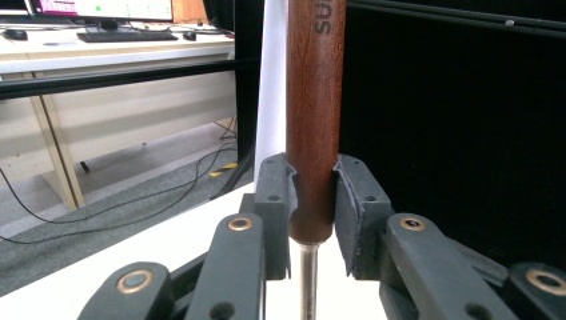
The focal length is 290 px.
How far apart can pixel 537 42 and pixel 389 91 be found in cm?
47.5

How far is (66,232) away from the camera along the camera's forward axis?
1.27 metres

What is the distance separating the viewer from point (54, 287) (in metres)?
0.39

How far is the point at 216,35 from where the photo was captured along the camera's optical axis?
1.82 m

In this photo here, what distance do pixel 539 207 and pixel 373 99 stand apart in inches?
28.18

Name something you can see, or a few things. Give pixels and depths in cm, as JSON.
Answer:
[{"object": "ladle", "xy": [314, 112], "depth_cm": 8.9}]

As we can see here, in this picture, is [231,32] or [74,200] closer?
[74,200]

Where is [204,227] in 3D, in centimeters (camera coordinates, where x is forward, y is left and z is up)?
(52.0, 14.1, -12.1)

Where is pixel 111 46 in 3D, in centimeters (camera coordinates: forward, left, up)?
(127.6, 76.2, 50.8)

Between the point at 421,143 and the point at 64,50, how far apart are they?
146.6 cm

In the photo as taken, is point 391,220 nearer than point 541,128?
Yes

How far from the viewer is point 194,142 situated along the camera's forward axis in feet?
6.99

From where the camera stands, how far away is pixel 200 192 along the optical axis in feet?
5.43

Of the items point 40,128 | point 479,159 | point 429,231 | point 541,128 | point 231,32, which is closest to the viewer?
point 429,231

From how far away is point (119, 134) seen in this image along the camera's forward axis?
56.47 inches

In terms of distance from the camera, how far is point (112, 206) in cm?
145.8

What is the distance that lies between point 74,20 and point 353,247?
194.1cm

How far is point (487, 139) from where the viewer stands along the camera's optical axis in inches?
40.75
